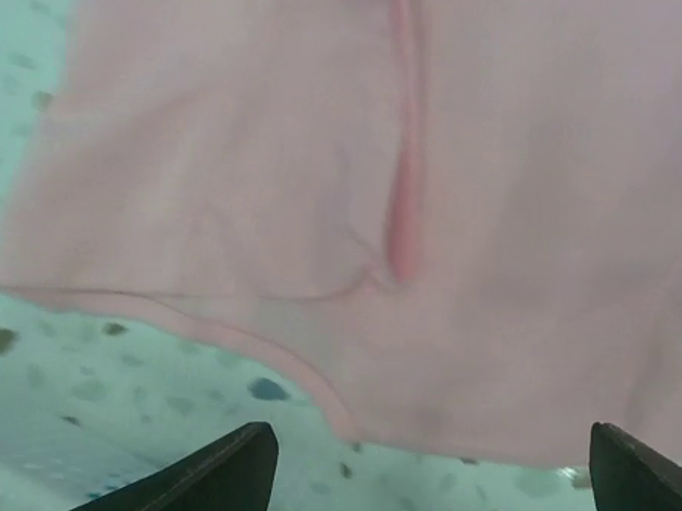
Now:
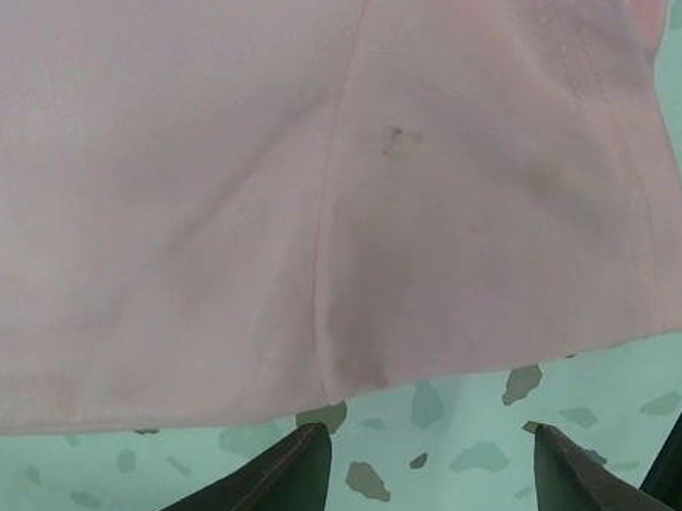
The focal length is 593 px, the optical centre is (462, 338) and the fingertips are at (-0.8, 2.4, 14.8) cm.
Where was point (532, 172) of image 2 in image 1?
out of view
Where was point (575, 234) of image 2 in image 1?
out of view
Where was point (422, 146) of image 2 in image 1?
out of view
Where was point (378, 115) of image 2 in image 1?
out of view
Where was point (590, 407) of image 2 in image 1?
out of view
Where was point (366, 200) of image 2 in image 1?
[663, 333]
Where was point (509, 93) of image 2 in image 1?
out of view
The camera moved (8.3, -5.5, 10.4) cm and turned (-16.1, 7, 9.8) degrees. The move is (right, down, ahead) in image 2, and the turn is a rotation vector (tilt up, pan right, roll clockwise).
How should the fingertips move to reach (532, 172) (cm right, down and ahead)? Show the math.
Same point in image 1: out of view, so can't triangulate
Depth by eye ≈ 17.9 cm
Right of the camera = (x - centre x) * depth / focal length = (532 - 462) * 17.9 / 593 = 2.1 cm
Down from the camera = (y - centre y) * depth / focal length = (172 - 338) * 17.9 / 593 = -5.0 cm
From the fingertips = (right, down, depth) - fingertips = (2.1, -5.0, 17.9) - (-0.8, 2.4, 14.8) = (2.9, -7.4, 3.1) cm
Between the fingers? no
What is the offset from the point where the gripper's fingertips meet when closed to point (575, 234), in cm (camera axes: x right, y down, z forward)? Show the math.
Same point in image 1: out of view, so can't triangulate
Depth by eye ≈ 18.9 cm
Right of the camera = (x - centre x) * depth / focal length = (575 - 462) * 18.9 / 593 = 3.6 cm
Down from the camera = (y - centre y) * depth / focal length = (234 - 338) * 18.9 / 593 = -3.3 cm
From the fingertips = (right, down, depth) - fingertips = (3.6, -3.3, 18.9) - (-0.8, 2.4, 14.8) = (4.4, -5.7, 4.1) cm
Between the fingers? no
